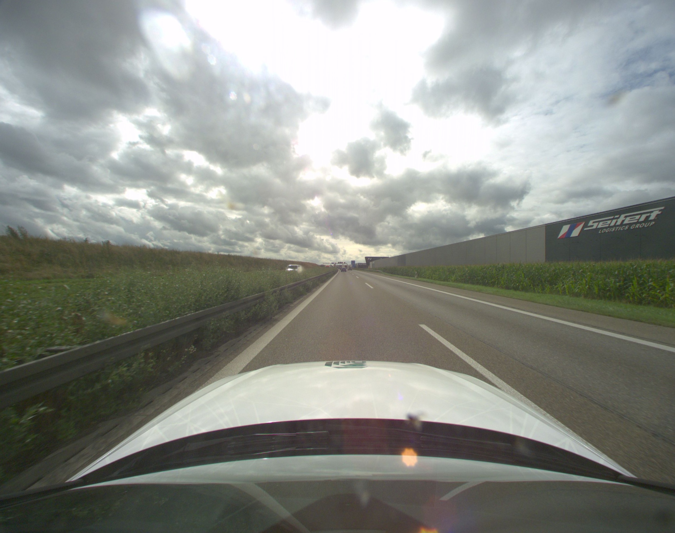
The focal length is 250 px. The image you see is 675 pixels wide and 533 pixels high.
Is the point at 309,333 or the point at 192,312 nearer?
the point at 192,312

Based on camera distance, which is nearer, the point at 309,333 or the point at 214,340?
the point at 214,340

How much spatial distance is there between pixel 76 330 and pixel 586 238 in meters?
85.1

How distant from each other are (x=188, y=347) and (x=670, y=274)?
17268mm

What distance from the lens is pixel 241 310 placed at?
626 cm

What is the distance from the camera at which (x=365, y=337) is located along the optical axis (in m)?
5.47

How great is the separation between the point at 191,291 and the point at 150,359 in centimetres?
161

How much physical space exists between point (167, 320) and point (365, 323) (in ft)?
15.0

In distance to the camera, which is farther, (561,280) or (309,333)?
(561,280)

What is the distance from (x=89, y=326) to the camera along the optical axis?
3076 millimetres

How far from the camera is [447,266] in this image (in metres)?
34.7

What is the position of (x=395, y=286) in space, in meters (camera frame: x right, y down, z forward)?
(4.17, 1.66, 19.92)

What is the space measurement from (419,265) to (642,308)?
39.4 metres

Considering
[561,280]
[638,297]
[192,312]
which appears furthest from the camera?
[561,280]

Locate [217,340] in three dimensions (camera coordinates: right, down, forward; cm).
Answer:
(-246, 147, 496)

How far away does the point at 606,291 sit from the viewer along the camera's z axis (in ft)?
39.8

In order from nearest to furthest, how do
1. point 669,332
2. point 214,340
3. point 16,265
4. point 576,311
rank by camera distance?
point 214,340, point 669,332, point 576,311, point 16,265

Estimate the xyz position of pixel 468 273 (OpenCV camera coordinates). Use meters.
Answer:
(13.01, 0.86, 26.01)

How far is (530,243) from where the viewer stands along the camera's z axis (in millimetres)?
77972

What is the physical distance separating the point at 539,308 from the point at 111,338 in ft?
38.0

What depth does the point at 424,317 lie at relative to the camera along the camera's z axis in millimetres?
7657

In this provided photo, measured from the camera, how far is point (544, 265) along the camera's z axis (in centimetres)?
1893

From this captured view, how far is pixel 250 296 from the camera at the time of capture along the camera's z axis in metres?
7.17
